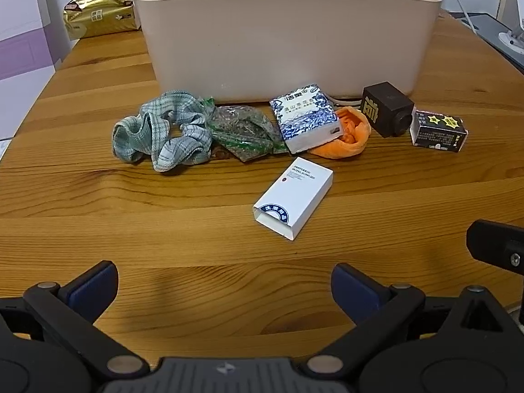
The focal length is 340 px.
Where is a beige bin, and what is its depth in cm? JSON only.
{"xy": [251, 26], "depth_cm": 26.0}
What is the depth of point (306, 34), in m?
0.264
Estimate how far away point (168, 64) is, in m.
0.294
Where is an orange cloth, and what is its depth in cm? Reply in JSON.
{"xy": [356, 125], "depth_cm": 27.9}
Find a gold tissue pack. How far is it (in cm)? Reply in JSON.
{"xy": [99, 7], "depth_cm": 48.8}
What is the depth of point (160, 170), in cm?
26.0
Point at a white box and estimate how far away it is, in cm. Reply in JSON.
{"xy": [284, 208], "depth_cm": 22.6}
